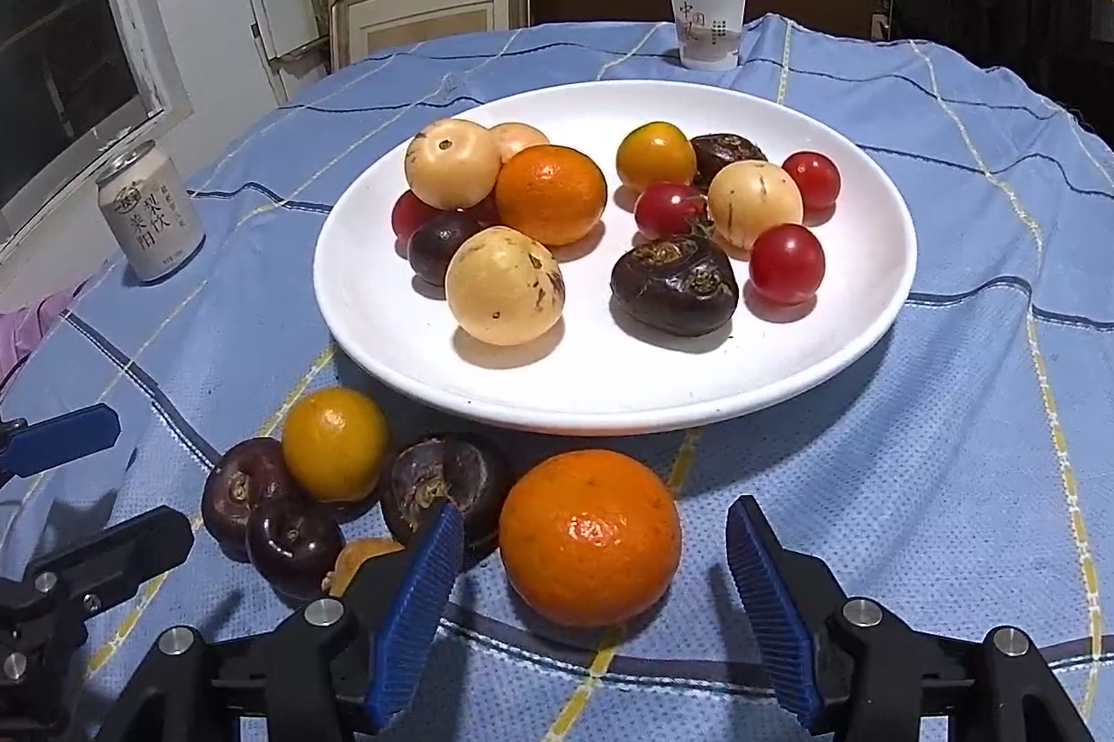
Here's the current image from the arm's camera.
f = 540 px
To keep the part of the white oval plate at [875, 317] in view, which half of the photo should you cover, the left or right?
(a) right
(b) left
(b) left
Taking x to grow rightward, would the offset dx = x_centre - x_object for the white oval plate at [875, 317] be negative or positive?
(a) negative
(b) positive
(a) negative
